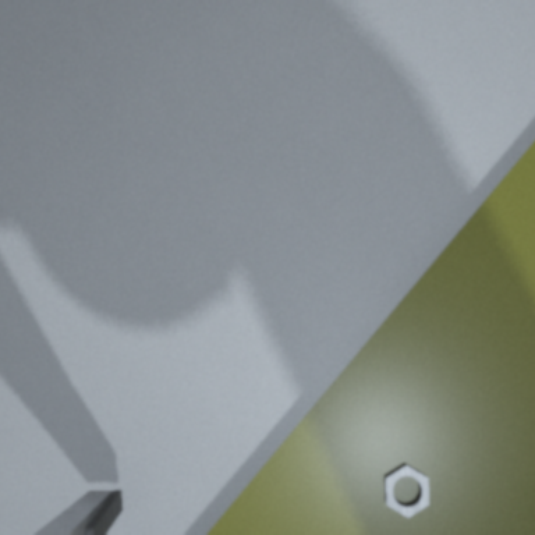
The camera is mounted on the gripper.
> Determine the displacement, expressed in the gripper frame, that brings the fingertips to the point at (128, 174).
Left by 0.056 m; up by 0.074 m; forward by 0.029 m.
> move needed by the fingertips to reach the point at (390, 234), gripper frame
Right by 0.013 m; up by 0.059 m; forward by 0.024 m.
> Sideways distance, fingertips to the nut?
Right by 0.018 m.
